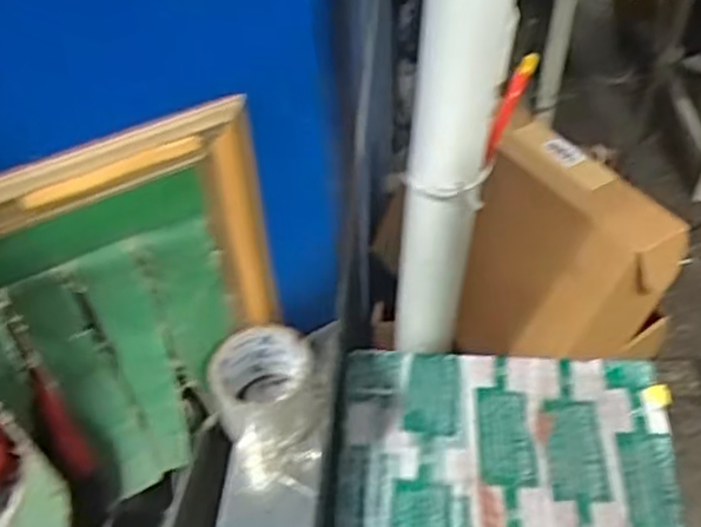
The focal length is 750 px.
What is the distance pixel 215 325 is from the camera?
646mm

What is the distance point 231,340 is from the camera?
657 mm

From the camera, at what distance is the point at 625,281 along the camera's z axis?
32.62 inches

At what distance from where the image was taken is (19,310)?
546mm

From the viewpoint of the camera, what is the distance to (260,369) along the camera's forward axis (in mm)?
699

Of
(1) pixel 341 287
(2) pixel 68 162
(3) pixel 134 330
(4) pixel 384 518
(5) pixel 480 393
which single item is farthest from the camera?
(1) pixel 341 287

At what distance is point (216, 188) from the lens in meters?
0.561

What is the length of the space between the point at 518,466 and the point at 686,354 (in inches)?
39.89

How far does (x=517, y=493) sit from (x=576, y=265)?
1.007ft

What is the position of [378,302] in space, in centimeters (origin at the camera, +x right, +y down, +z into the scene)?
(4.4, 6.1, 117.2)

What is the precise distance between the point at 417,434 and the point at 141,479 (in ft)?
0.872

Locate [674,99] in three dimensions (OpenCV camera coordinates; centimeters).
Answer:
(84.2, -42.6, 195.9)

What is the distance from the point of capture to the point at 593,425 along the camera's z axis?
742 mm

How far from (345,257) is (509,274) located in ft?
1.098

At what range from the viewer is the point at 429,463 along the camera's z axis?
2.374 feet

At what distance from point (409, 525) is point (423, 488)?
37 mm

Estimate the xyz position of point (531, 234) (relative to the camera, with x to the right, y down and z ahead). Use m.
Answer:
(0.215, -0.035, 0.893)

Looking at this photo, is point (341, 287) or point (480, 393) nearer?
point (480, 393)

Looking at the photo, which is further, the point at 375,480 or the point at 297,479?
the point at 375,480

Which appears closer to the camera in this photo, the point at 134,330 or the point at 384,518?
the point at 134,330

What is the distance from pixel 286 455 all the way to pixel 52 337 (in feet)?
0.722

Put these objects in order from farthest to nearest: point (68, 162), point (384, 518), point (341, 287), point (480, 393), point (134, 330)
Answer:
1. point (341, 287)
2. point (480, 393)
3. point (384, 518)
4. point (134, 330)
5. point (68, 162)

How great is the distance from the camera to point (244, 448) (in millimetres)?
654
